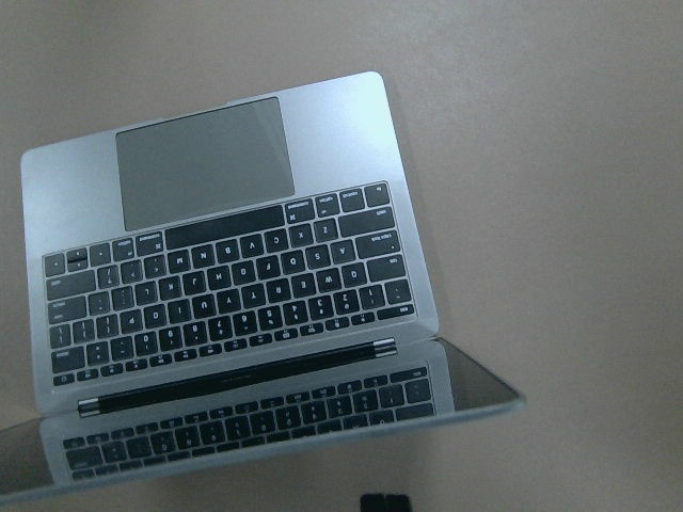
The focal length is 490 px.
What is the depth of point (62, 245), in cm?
38.8
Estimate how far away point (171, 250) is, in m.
0.378
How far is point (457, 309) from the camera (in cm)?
35.8
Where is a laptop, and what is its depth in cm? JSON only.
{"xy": [231, 301], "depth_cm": 36.5}
